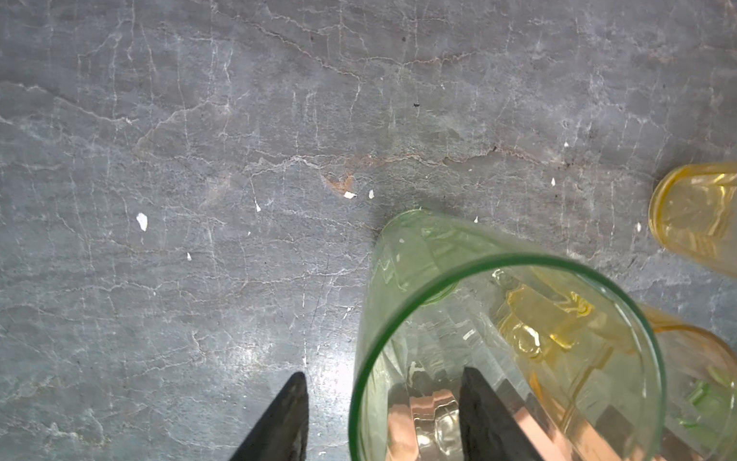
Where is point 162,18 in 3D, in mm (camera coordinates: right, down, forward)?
(-119, -116, 187)

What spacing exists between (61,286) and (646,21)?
40.6 centimetres

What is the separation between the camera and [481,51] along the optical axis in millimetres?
194

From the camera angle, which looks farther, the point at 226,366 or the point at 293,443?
the point at 226,366

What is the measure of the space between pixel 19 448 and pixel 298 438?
0.284 m

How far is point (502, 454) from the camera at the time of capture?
0.064 meters

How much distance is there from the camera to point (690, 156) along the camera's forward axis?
212 millimetres

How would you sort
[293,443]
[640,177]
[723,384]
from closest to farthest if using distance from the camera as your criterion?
[293,443]
[723,384]
[640,177]

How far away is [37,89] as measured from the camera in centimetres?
19.4

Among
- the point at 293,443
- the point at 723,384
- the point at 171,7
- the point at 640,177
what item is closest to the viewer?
the point at 293,443

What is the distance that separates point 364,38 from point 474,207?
123mm

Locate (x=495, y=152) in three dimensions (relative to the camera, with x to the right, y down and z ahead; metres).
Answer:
(0.084, -0.048, 0.207)

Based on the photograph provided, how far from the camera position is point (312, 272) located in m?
0.220

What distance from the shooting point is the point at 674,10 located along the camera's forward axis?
0.191 m

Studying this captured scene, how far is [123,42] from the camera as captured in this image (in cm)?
19.0

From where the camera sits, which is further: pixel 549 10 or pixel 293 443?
pixel 549 10

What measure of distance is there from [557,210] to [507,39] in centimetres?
11.0

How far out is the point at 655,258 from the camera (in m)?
0.226

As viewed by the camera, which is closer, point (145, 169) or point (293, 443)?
point (293, 443)

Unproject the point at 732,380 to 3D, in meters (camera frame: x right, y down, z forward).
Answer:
(0.170, 0.065, 0.148)

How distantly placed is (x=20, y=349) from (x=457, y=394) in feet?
0.937

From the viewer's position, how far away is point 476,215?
215mm

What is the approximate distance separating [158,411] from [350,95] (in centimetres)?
23.7
